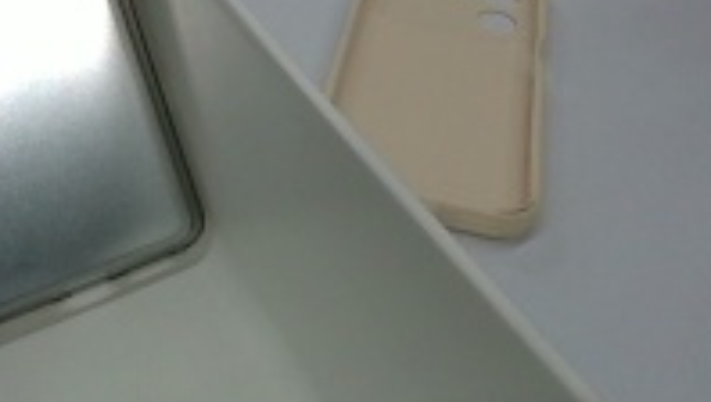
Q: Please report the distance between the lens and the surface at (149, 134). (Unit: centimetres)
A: 23.6
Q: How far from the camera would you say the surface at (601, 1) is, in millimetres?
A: 380
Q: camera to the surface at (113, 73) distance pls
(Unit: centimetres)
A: 23.1
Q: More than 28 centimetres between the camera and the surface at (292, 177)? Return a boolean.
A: False
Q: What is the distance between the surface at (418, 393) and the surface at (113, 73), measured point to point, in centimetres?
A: 13.4
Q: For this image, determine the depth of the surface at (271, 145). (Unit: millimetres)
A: 185
